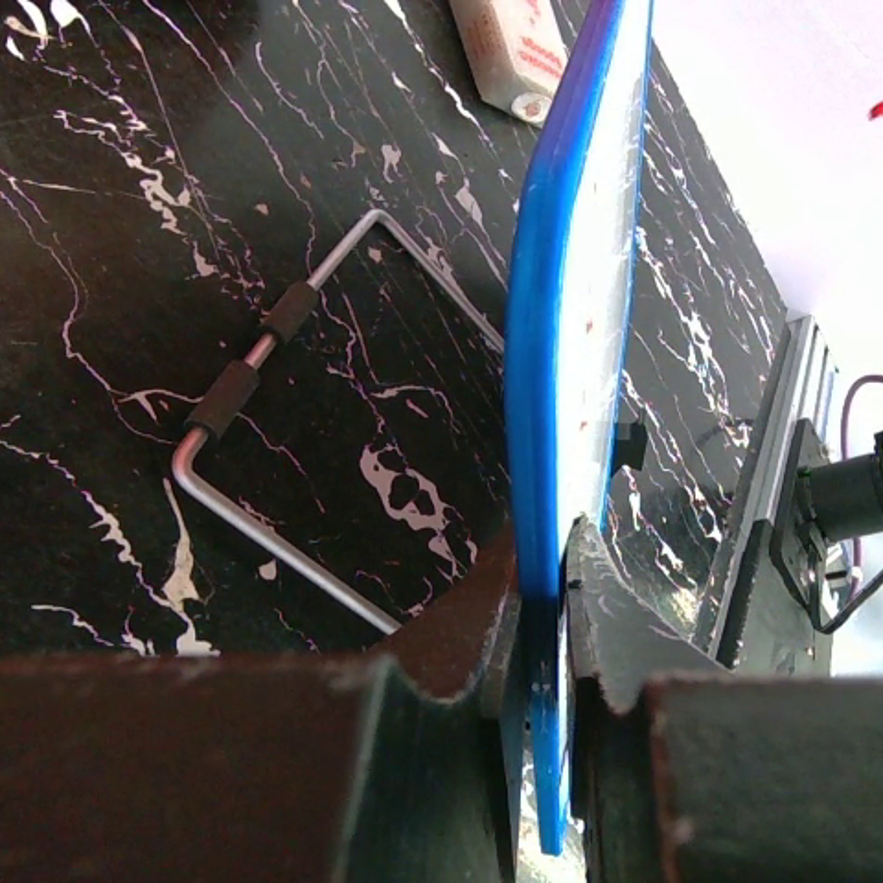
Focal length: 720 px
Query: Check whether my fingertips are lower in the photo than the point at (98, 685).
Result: No.
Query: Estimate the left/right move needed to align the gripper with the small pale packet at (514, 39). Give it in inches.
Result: That's 0.8 inches left.
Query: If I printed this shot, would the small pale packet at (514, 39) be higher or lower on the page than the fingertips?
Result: In the shot, the small pale packet at (514, 39) appears higher than the fingertips.
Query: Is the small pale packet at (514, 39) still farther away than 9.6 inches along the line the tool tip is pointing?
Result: yes
